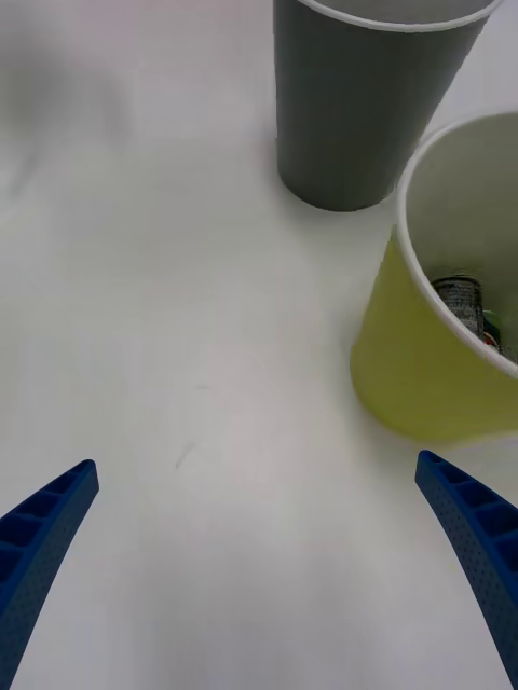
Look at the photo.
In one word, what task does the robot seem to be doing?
Sorting

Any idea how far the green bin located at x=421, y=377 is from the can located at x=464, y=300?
12.9 cm

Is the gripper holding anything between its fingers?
No, it's empty.

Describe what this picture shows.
Two open blue gripper fingers reach over a white surface where a dark grey cup-shaped container and a yellow-green one with some items inside stand close together.

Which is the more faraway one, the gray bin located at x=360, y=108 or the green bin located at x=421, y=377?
the gray bin

